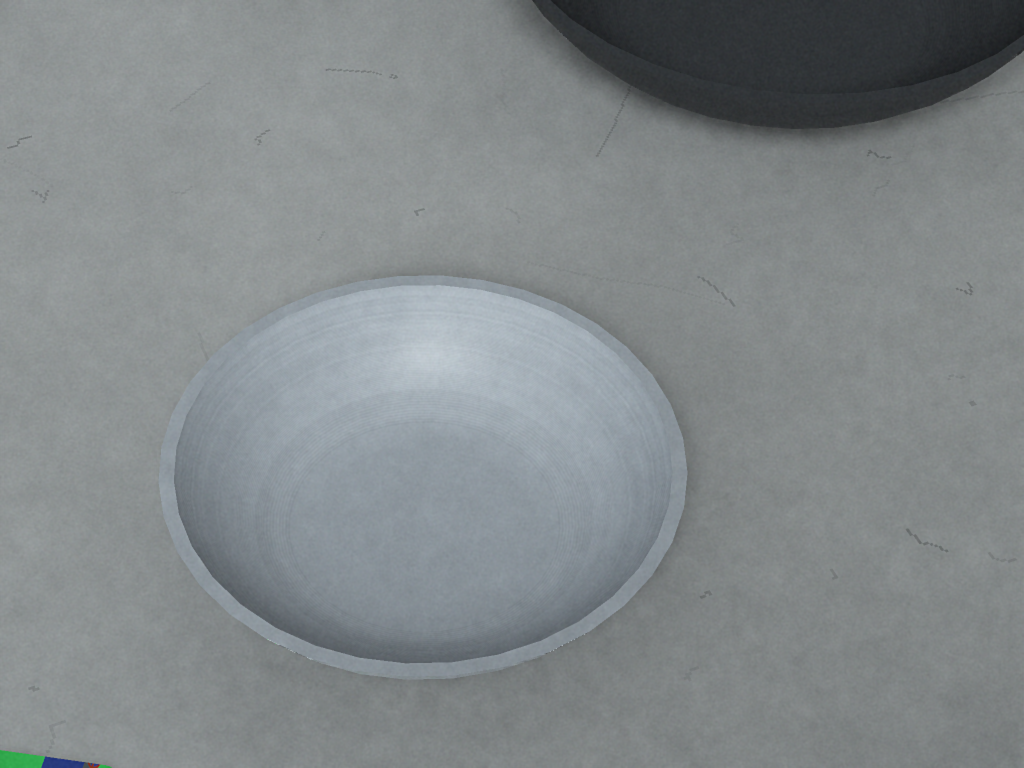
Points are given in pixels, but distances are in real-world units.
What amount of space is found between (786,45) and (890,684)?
19.5 centimetres

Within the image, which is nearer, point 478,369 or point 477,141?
point 478,369

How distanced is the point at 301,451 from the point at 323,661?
2.77 inches

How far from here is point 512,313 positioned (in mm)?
472

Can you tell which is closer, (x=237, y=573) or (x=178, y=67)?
(x=237, y=573)

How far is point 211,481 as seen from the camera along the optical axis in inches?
17.59

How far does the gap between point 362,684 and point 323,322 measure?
0.08m

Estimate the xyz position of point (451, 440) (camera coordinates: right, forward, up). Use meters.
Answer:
(-0.013, 0.470, -0.012)

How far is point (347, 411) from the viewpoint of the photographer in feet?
1.55

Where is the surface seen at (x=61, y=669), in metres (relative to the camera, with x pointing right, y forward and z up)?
(-0.089, 0.432, -0.056)

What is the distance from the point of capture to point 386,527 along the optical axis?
453 mm

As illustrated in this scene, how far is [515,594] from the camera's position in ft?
1.45

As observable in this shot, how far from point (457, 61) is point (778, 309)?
11.5cm

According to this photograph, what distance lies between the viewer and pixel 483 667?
0.41 metres

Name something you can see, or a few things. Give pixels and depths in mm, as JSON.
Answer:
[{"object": "bowl", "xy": [422, 476], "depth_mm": 463}]

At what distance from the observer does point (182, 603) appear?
444 millimetres

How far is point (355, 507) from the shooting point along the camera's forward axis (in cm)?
45.7

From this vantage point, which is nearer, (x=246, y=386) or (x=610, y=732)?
(x=610, y=732)
